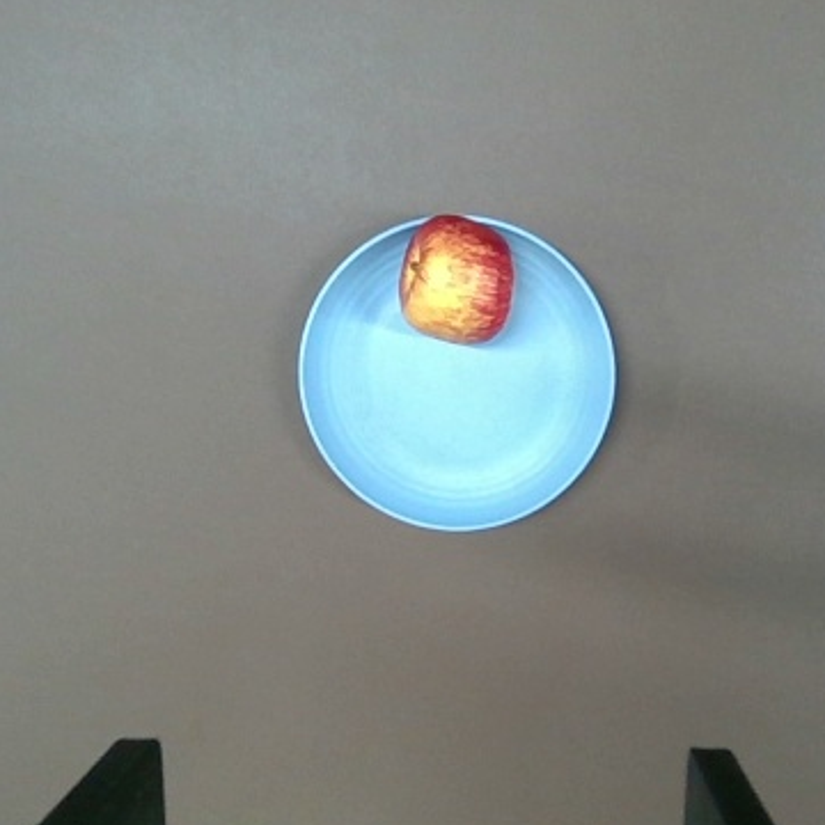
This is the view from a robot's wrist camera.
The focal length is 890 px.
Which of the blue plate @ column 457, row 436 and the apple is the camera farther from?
the blue plate

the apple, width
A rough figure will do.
7cm

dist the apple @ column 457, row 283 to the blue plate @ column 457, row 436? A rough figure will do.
12cm

